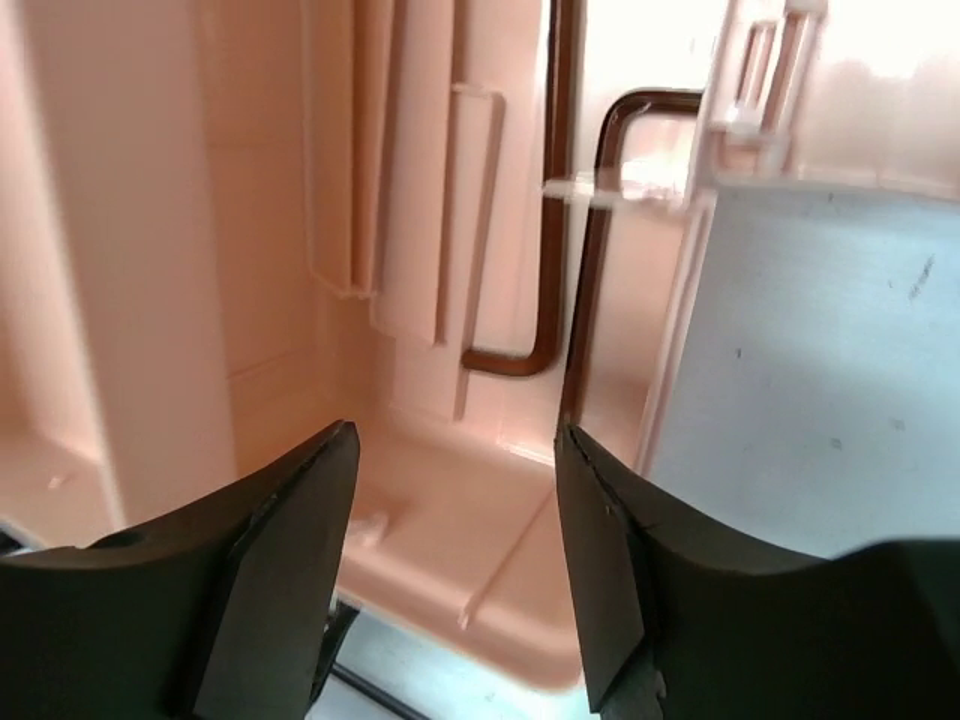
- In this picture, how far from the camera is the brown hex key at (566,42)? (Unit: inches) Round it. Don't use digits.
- nine inches
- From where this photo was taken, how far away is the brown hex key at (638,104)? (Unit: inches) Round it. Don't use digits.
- nine inches
